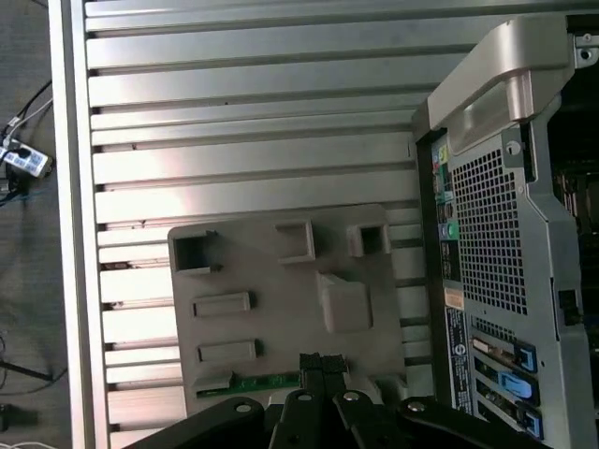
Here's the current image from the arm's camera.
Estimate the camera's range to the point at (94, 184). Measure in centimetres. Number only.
37.2
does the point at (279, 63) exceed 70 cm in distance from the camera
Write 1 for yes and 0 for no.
0
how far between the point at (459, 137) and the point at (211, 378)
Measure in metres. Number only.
0.309
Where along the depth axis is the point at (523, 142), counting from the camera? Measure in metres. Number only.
0.225
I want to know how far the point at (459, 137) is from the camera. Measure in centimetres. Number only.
30.5
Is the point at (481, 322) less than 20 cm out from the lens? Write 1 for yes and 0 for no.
0
